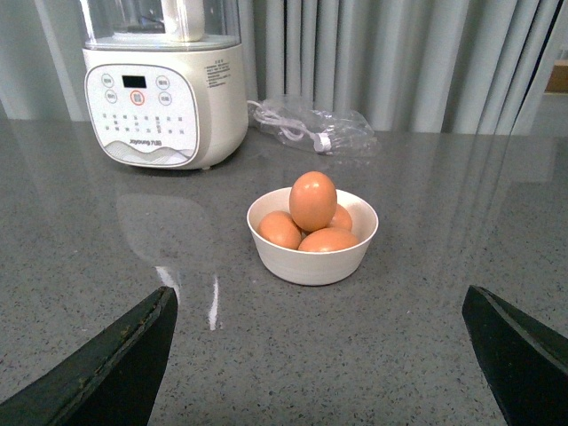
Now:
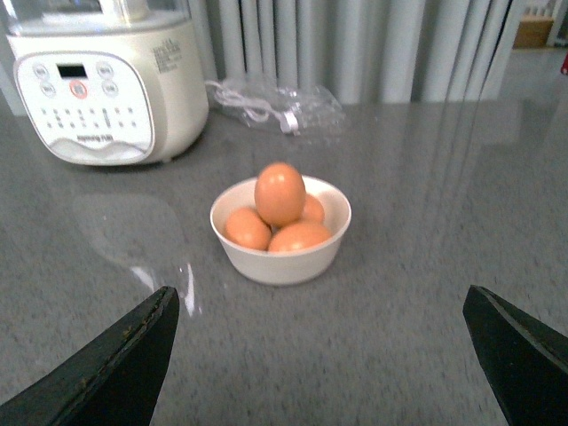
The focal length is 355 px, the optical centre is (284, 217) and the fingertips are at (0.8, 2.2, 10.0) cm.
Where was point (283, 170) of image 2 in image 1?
[318, 178]
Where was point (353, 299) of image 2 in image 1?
[375, 304]
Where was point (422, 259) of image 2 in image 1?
[444, 275]
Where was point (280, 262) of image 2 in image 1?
[308, 261]
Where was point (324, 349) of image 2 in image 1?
[344, 344]
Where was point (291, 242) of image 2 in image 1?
[320, 245]
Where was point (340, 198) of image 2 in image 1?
[368, 210]
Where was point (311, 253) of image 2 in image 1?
[338, 256]
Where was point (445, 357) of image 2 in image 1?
[461, 364]
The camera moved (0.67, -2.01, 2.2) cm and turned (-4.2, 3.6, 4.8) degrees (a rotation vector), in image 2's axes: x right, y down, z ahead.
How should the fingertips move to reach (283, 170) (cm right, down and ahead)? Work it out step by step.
Same point in image 1: (318, 178)
Lens distortion: small
Corrected for the turn = (318, 178) rotated by (4.2, -3.6, -4.8) degrees = (291, 150)
Disparity in y = 150 − 170 = -20 px
Pixels from centre = 150 − 217 = -67 px
Depth = (focal length × move down − pixels from centre × move ahead) ÷ disparity = (355 × (-2.01) − (-67) × 2.2) ÷ (-20) = (-713.55 − (-147.4)) ÷ (-20) = -566.15 ÷ (-20) = 28.3 cm
Right of the camera = (x − centre x) × depth ÷ focal length = (283 − 284) × 28.3 ÷ 355 = -0.1 cm
Down from the camera = (y − centre y) × depth ÷ focal length = (170 − 217) × 28.3 ÷ 355 = -3.7 cm
From the fingertips = (right, down, depth) − fingertips = (-0.1, -3.7, 28.3) − (0.8, 2.2, 10.0) = (-0.9, -5.9, 18.3) cm
If I closed now, would that point be between the fingertips? no
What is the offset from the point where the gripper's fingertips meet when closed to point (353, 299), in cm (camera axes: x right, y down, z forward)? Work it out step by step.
Same point in image 1: (375, 304)
Lens distortion: small
Corrected for the turn = (375, 304) rotated by (4.2, -3.6, -4.8) degrees = (356, 269)
Disparity in y = 269 − 299 = -30 px
Pixels from centre = 269 − 217 = 52 px
Depth = (focal length × move down − pixels from centre × move ahead) ÷ disparity = (355 × (-2.01) − 52 × 2.2) ÷ (-30) = (-713.55 − 114.4) ÷ (-30) = -827.95 ÷ (-30) = 27.6 cm
Right of the camera = (x − centre x) × depth ÷ focal length = (353 − 284) × 27.6 ÷ 355 = 5.4 cm
Down from the camera = (y − centre y) × depth ÷ focal length = (299 − 217) × 27.6 ÷ 355 = 6.4 cm
From the fingertips = (right, down, depth) − fingertips = (5.4, 6.4, 27.6) − (0.8, 2.2, 10.0) = (4.6, 4.2, 17.6) cm
If I closed now, would that point be between the fingertips? no
